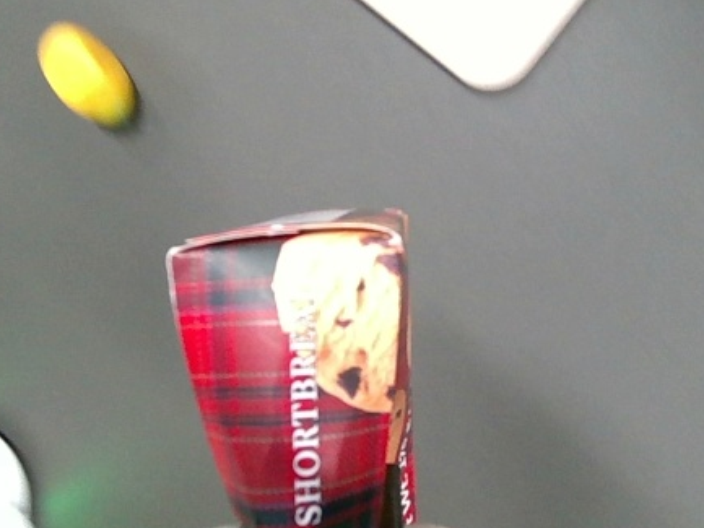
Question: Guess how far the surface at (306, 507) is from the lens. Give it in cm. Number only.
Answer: 9.5

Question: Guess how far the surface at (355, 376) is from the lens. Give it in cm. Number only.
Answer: 9.5

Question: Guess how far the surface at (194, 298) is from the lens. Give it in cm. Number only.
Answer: 9.5

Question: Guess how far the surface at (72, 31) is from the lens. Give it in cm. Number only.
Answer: 53.7

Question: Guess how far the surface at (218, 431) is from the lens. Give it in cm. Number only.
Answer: 9.7

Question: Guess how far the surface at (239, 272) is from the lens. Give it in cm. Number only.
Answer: 9.1

